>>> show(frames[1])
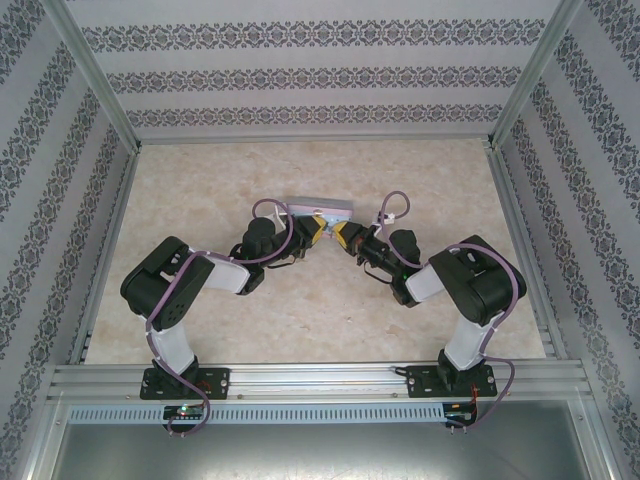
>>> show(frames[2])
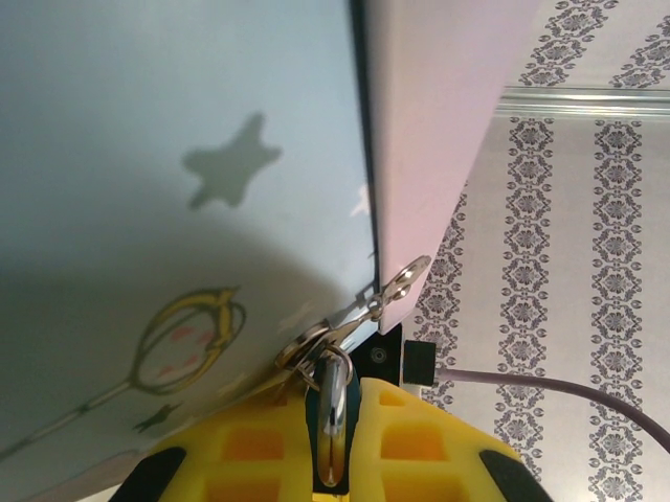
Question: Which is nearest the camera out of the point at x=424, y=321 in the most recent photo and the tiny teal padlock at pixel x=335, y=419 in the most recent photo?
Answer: tiny teal padlock at pixel x=335, y=419 in the most recent photo

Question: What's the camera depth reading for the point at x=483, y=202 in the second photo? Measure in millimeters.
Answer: 692

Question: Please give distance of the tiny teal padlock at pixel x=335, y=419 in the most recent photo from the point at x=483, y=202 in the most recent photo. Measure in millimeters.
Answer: 684

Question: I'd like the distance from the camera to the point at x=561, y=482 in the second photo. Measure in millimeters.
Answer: 602

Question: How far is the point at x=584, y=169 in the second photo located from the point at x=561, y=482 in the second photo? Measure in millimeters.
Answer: 489

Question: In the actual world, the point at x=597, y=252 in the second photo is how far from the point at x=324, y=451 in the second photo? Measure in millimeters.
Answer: 725

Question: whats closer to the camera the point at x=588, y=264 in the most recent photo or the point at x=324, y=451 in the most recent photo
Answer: point at x=324, y=451 in the most recent photo

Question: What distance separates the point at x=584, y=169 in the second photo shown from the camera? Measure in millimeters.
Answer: 673

